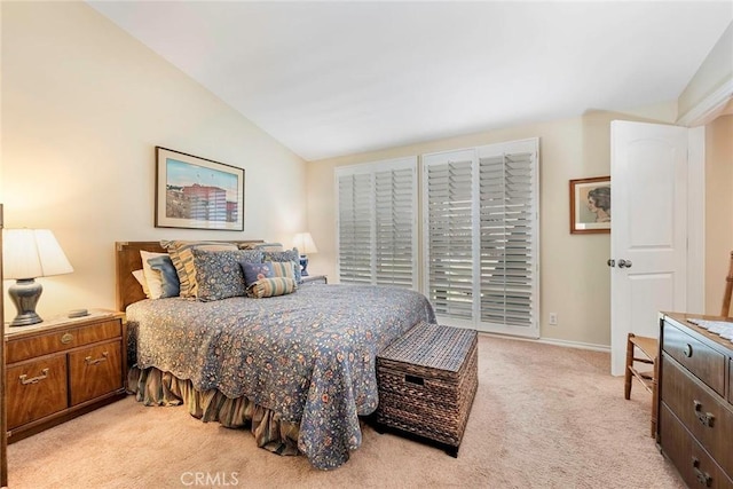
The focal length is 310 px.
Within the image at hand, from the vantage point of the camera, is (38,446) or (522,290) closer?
(38,446)

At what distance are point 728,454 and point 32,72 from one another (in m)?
4.13

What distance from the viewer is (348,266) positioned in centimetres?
439

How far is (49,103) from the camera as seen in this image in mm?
2191

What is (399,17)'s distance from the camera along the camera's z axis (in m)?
2.15

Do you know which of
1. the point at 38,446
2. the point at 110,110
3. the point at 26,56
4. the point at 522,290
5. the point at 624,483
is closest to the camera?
the point at 624,483

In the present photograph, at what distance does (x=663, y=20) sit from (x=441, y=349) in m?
2.59

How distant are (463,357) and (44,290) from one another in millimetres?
2876

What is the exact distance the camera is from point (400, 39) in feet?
7.63

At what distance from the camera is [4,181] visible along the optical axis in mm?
2018

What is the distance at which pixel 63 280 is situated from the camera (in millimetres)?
2289

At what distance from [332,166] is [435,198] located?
1631mm

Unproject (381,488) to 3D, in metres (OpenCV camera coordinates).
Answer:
(0.07, 1.10, 1.41)

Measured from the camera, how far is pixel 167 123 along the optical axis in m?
2.91

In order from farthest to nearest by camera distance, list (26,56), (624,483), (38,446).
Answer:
(26,56), (38,446), (624,483)

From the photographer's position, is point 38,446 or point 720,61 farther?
point 720,61

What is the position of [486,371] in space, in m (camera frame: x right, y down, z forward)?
(1.01, 1.07, 2.61)

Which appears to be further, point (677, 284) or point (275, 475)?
point (677, 284)

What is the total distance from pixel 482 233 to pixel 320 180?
8.00ft

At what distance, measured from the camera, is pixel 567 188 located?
3.17 meters

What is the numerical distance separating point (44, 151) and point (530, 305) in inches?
172

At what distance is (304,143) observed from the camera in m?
4.18

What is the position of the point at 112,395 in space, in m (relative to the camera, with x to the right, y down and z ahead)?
(-1.77, 1.05, 2.16)
